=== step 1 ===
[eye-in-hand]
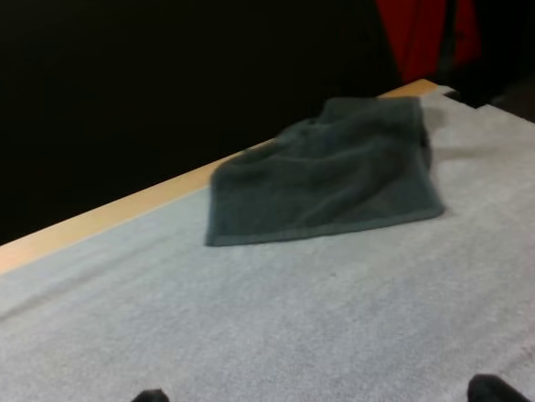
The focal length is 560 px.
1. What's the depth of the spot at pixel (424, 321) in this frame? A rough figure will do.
370 mm
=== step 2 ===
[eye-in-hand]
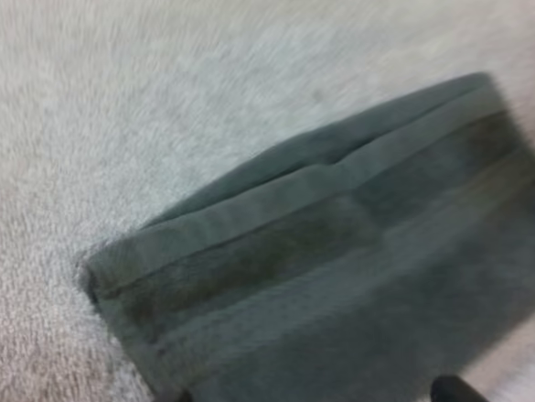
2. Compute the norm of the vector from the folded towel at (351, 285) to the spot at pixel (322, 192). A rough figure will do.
52 mm
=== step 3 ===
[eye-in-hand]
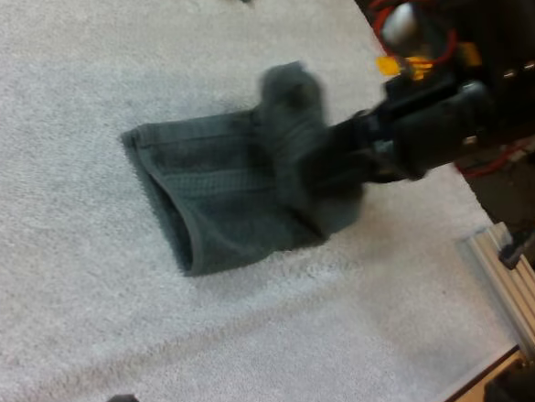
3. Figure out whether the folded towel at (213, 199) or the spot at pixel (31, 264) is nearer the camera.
The spot at pixel (31, 264)
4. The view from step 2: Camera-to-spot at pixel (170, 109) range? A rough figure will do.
257 mm
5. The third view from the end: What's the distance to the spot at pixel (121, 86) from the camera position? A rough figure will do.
685 mm
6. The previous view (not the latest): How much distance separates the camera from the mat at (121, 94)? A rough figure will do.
249 mm
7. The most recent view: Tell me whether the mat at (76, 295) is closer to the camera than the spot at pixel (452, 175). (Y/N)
Y
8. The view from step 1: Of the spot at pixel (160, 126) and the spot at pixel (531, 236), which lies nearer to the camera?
The spot at pixel (531, 236)
